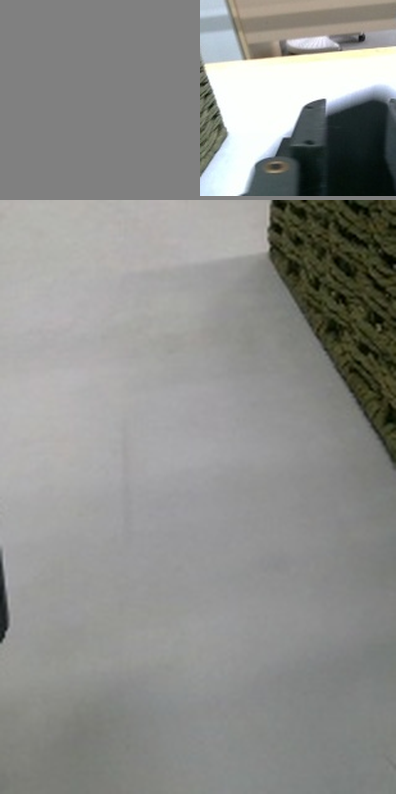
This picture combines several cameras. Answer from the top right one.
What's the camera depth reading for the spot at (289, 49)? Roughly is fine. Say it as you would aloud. Two hundred nine centimetres
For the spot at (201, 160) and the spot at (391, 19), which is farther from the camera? The spot at (391, 19)
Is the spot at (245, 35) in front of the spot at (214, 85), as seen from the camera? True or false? False
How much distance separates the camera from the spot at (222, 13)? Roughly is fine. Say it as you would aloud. One hundred forty-seven centimetres
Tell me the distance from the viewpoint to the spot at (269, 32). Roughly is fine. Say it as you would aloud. One hundred fifty-two centimetres
